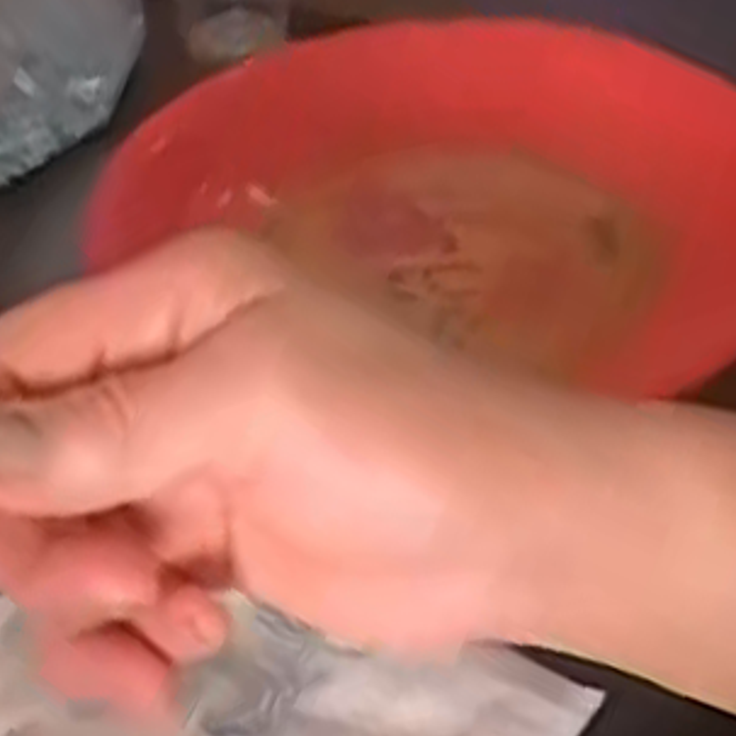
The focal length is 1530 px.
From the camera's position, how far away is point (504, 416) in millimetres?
288

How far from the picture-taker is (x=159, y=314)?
11.40 inches

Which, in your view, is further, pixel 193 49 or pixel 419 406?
pixel 193 49

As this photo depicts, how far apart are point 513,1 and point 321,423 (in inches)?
32.85

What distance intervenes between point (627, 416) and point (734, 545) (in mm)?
32

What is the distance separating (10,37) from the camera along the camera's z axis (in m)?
0.580

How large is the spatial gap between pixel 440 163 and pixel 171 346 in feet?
0.897

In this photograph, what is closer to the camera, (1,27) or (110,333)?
(110,333)

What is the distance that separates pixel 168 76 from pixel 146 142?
108 millimetres

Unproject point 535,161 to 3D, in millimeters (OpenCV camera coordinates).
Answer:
(58, -72, 559)

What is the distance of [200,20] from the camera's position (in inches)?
24.17

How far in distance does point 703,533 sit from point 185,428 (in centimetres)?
10.3

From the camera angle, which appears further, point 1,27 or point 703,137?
point 1,27

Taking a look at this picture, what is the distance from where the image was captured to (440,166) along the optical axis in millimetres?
547

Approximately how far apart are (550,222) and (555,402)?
23.8cm

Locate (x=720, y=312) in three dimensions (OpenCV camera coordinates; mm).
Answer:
(122, -19, 551)

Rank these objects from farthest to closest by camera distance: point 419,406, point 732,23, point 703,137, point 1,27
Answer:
point 732,23, point 1,27, point 703,137, point 419,406

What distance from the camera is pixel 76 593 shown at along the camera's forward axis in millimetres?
286

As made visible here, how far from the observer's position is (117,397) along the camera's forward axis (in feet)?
0.901

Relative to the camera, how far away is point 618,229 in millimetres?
536

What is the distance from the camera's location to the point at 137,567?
0.288 meters

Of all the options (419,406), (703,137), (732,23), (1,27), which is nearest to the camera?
(419,406)

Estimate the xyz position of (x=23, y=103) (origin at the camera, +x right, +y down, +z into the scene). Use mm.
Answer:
(-129, -99, 571)
